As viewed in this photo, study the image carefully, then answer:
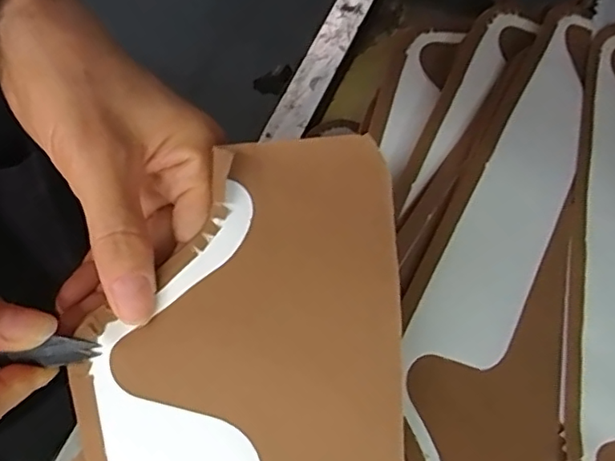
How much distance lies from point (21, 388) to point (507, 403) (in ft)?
0.765

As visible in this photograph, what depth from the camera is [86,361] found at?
204mm

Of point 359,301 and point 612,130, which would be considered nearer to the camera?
point 359,301

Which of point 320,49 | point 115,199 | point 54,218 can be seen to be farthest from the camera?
point 320,49

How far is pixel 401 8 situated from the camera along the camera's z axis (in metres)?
0.474

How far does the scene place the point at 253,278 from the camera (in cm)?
21.2

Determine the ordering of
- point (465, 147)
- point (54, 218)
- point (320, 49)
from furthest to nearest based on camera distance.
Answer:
point (320, 49), point (54, 218), point (465, 147)

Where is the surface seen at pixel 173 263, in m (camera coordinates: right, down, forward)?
(-0.050, 0.013, 0.213)

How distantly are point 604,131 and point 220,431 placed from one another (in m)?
0.320

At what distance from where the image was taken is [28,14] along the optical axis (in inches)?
8.02

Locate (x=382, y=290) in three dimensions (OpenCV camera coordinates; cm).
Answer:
(2.7, 2.2, 21.1)

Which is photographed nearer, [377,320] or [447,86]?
[377,320]

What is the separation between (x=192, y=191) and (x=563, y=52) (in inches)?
11.19

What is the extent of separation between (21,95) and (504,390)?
261 mm

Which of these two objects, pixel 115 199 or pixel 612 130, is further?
pixel 612 130

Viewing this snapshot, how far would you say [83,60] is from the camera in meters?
0.201

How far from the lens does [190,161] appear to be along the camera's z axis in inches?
8.40

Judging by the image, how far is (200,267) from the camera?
21.1cm

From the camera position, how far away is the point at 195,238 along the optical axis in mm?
213

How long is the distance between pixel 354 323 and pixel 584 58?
0.287 metres

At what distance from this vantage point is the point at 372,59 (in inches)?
17.78

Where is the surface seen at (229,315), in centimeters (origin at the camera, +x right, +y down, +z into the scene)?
(-2.9, 3.2, 21.2)

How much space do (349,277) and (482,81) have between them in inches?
8.12
